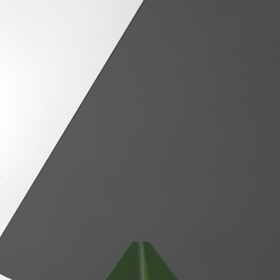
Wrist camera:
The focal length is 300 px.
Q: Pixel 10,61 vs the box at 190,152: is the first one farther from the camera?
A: Yes
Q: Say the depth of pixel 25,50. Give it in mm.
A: 211 millimeters, roughly.
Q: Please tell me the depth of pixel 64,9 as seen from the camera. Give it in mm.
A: Somewhere near 202 millimeters.
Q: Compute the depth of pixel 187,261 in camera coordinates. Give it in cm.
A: About 20.8 centimeters.
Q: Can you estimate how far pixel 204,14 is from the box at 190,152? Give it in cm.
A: Somewhere around 7.6 centimeters.
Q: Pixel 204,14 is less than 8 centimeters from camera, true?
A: No
